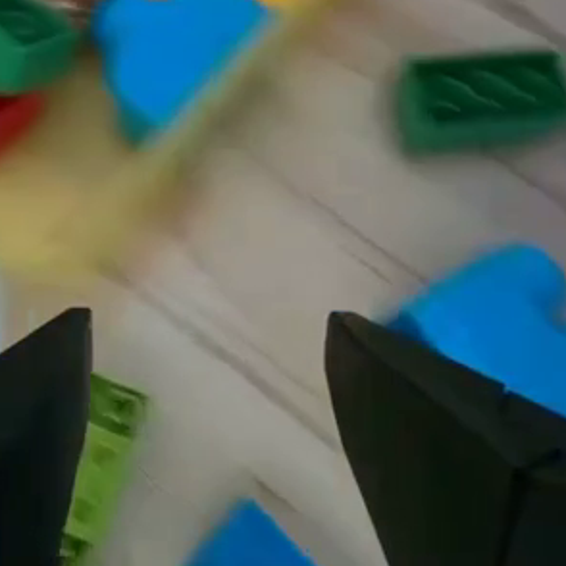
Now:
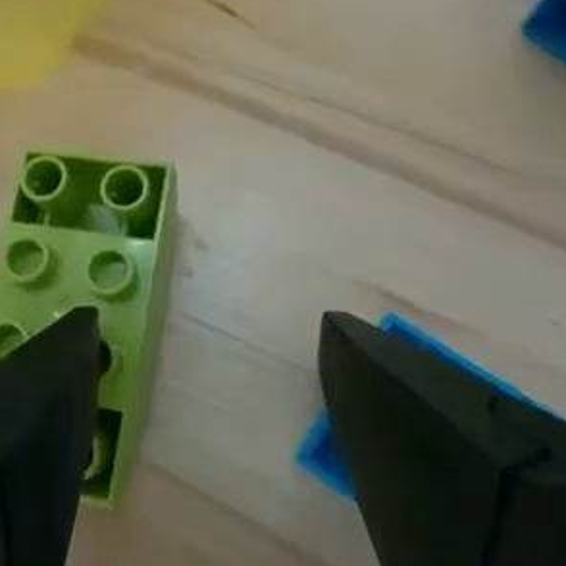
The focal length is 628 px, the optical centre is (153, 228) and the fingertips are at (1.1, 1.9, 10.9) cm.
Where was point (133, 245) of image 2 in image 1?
[118, 439]
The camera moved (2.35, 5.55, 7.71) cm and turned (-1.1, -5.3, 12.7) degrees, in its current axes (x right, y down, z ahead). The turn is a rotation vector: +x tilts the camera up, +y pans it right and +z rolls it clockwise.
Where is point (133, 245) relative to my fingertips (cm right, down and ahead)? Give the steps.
Match in image 1: (118, 439)
Lens distortion: small
Without the rotation = (118, 439) rotated by (1.1, 5.3, -12.7) degrees = (221, 422)
Disparity in y = 422 - 245 = 177 px
Pixels from centre = 422 - 228 = 194 px
Depth = (focal length * move down - pixels from centre * move ahead) / disparity = (628 * 5.55 - 194 * 7.71) / 177 = (3485.4 - 1495.74) / 177 = 1989.66 / 177 = 11.2 cm
Right of the camera = (x - centre x) * depth / focal length = (133 - 153) * 11.2 / 628 = -0.4 cm
Down from the camera = (y - centre y) * depth / focal length = (245 - 228) * 11.2 / 628 = 0.3 cm
Offset = (right, down, depth) - fingertips = (-0.4, 0.3, 11.2) - (1.1, 1.9, 10.9) = (-1.5, -1.6, 0.3) cm
Between the fingers? maybe
